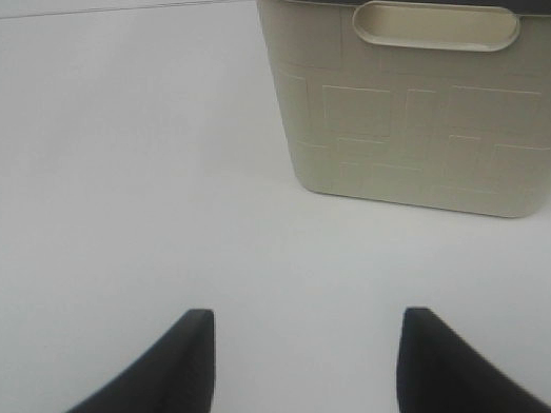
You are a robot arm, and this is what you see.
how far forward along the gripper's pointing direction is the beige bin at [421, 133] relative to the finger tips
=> 27.3cm from the fingertips.
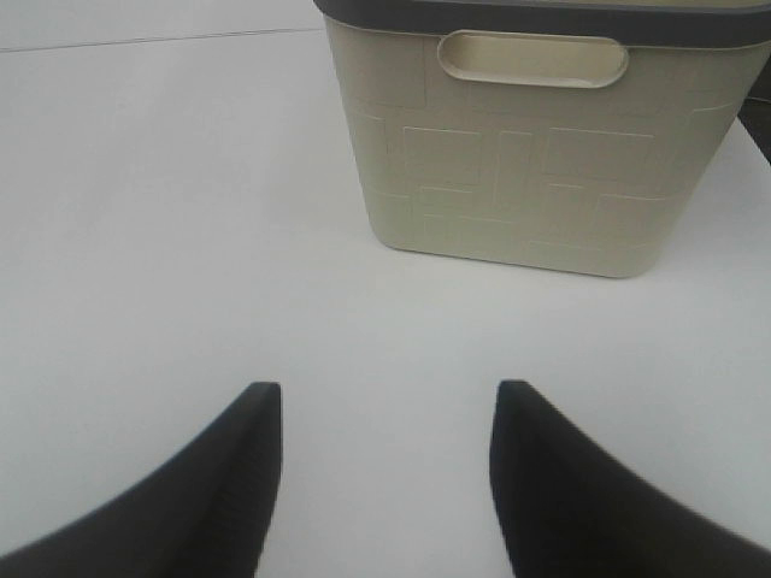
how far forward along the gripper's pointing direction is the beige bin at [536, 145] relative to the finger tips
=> 25.2cm from the fingertips.
